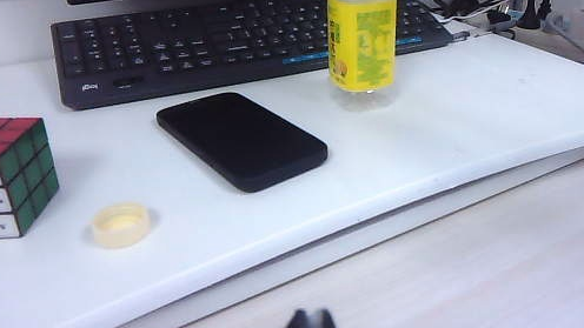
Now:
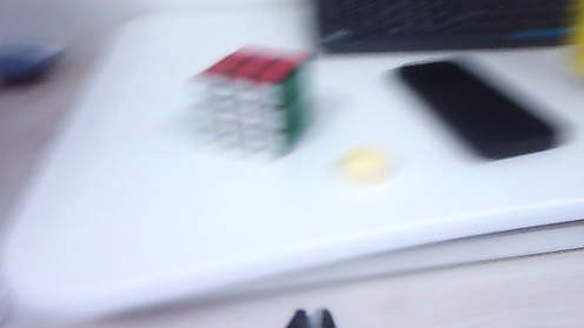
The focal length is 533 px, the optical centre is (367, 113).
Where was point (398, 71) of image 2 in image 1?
[159, 116]
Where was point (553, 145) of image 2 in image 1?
[316, 164]
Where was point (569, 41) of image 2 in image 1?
[329, 63]
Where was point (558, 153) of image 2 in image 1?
[320, 171]
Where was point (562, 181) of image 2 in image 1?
[324, 197]
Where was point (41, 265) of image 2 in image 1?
out of view
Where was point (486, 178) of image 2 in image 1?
[253, 210]
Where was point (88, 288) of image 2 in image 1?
out of view
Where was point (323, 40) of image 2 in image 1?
[69, 95]
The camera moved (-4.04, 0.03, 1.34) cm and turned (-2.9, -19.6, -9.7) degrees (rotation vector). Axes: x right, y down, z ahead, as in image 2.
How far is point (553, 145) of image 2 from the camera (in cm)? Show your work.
In image 1: (316, 164)
Lens distortion: small
With the camera's turn undone = (316, 164) rotated by (2.9, 19.6, 9.7) degrees = (494, 144)
Parallax in x = 494 − 553 = -59 px
Pixels from centre = 494 − 367 = 127 px
Depth = (focal length × move right − pixels from centre × move ahead) / parallax = (533 × (-4.04) − 127 × 1.34) / (-59) = (-2153.32 − 170.18) / (-59) = -2323.5 / (-59) = 39.4 cm
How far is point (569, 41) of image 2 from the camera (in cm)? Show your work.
In image 1: (329, 63)
Lens distortion: small
With the camera's turn undone = (329, 63) rotated by (2.9, 19.6, 9.7) degrees = (527, 43)
Parallax in x = 527 − 569 = -42 px
Pixels from centre = 527 − 367 = 160 px
Depth = (focal length × move right − pixels from centre × move ahead) / parallax = (533 × (-4.04) − 160 × 1.34) / (-42) = (-2153.32 − 214.4) / (-42) = -2367.72 / (-42) = 56.4 cm
